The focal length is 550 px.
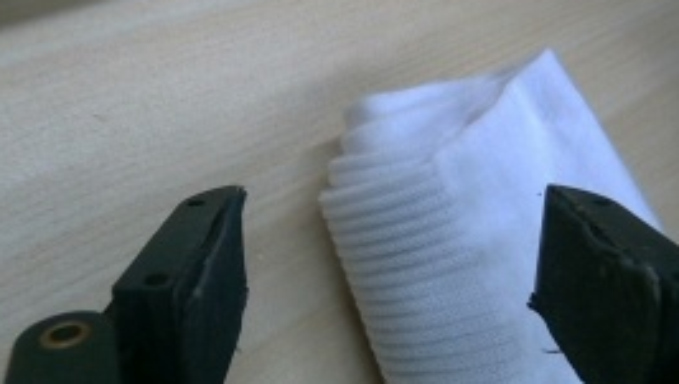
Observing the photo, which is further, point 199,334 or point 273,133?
point 273,133

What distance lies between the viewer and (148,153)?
0.426 feet

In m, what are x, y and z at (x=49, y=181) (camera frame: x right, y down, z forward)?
(-0.062, -0.002, 0.119)

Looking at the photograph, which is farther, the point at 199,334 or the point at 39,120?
the point at 39,120

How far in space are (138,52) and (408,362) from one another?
0.319 feet

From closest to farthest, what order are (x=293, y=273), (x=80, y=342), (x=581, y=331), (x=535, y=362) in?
(x=80, y=342) < (x=581, y=331) < (x=535, y=362) < (x=293, y=273)

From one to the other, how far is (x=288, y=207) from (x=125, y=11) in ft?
0.205

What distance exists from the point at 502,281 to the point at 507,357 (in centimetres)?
1.6

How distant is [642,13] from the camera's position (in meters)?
0.234

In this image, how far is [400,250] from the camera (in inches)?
4.86

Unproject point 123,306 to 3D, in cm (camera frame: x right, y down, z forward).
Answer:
(-2.5, 1.3, 6.4)

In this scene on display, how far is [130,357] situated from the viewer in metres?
0.065

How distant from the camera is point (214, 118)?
0.139 m

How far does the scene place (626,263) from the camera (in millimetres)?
74

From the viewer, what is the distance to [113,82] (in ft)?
0.425

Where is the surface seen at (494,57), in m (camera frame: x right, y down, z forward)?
(0.053, -0.046, 0.188)

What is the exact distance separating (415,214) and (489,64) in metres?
0.089

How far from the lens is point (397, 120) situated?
122mm

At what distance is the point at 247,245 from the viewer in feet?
0.445

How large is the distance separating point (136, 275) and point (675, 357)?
2.64 inches

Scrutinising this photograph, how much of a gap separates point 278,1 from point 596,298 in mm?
115

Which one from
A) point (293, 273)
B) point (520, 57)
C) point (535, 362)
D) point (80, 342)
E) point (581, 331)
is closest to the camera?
point (80, 342)

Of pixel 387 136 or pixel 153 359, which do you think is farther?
pixel 387 136
